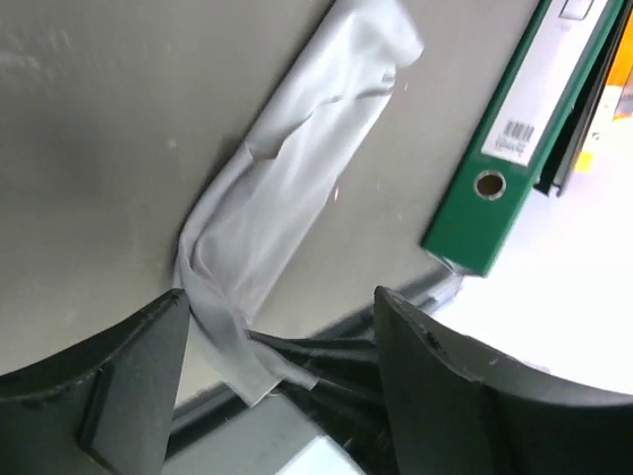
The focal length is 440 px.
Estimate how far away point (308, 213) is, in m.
0.253
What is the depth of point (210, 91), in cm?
16.7
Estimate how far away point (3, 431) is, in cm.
5.2
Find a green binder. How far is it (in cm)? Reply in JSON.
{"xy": [558, 50], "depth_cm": 44.7}
